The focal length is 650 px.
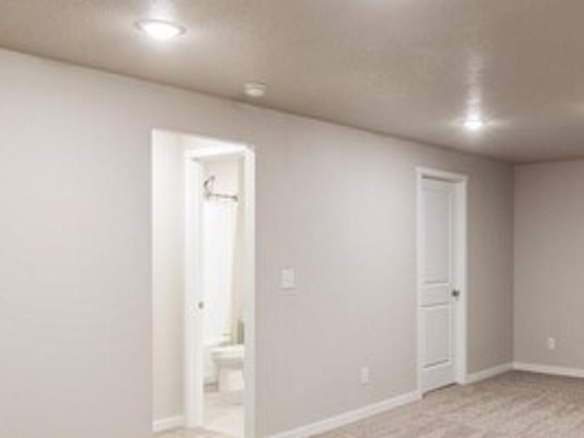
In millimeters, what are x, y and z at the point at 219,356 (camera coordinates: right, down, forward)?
(-634, 1313, 6373)

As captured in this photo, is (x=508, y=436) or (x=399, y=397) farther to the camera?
(x=399, y=397)

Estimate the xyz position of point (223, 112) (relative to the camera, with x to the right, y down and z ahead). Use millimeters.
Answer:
(-396, -681, 4505)

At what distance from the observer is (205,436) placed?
5043 millimetres

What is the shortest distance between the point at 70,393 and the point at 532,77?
3054mm

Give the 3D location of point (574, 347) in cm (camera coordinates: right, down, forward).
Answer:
(306, 140, 651)

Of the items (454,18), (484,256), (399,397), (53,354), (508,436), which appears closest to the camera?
(454,18)

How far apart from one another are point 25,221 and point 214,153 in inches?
71.0

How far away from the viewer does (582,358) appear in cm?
643

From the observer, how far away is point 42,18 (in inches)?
124

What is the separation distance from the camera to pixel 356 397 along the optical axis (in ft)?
17.2

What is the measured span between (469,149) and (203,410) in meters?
3.41

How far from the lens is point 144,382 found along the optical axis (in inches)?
161

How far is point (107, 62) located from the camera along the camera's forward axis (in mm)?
3794

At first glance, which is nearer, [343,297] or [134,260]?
[134,260]

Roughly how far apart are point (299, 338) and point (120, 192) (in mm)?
1630

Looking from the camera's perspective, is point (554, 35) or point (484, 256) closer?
point (554, 35)

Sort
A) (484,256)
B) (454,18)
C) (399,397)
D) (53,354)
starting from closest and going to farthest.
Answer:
(454,18)
(53,354)
(399,397)
(484,256)

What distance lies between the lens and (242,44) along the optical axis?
3.31 m

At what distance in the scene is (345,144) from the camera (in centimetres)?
526

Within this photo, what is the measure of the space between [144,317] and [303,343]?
1241 millimetres

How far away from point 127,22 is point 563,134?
3554 mm

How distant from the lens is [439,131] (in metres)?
5.33
